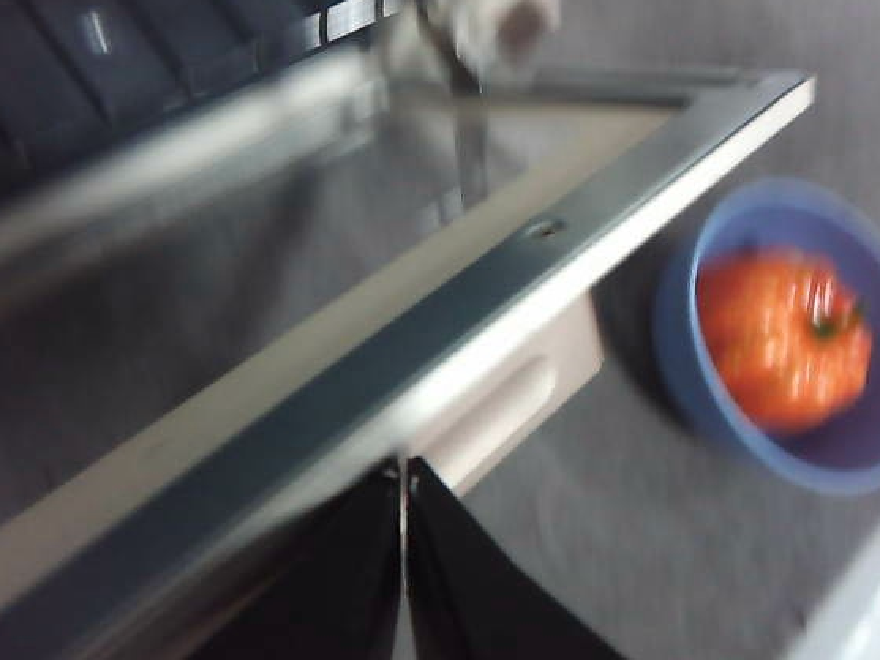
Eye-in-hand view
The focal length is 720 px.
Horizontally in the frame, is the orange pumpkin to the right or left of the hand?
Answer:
Right
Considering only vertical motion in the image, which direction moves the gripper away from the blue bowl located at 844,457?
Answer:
Up
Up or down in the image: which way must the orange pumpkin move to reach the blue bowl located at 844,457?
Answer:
Down
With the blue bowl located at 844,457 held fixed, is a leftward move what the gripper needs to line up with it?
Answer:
No
